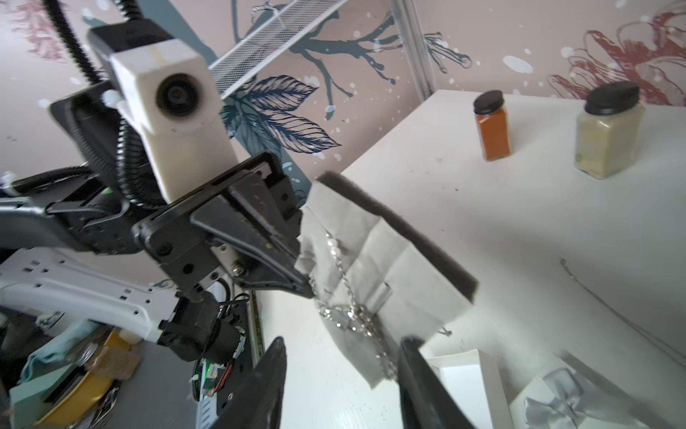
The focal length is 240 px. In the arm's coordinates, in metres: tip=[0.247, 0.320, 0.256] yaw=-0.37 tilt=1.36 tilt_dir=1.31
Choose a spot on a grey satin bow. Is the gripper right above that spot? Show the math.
Grey satin bow: pixel (580, 401)
Spot straight below the gripper: (367, 371)
Offset right in the picture ~ 0.111 m
Offset up in the picture ~ 0.020 m, after correcting for the viewing angle (in raw pixels, the point is below the landing spot)
Picture right, in the arm's axes = (cos(yaw), sin(yaw)) = (cos(-0.37), sin(-0.37)) = (0.932, -0.362)
Picture up, in the arm's axes = (-sin(yaw), cos(yaw)) = (0.362, 0.932)
Move = offset right * picture right + offset up * picture up = 0.111 * (0.932, -0.362) + 0.020 * (0.362, 0.932) = (0.111, -0.022) m
New position = tip + move = (0.247, 0.320) + (0.111, -0.022) = (0.358, 0.298) m
Length of the move = sqrt(0.111**2 + (-0.022)**2) = 0.113 m
Lined up (within 0.02 m)? 0.113 >= 0.02, so no
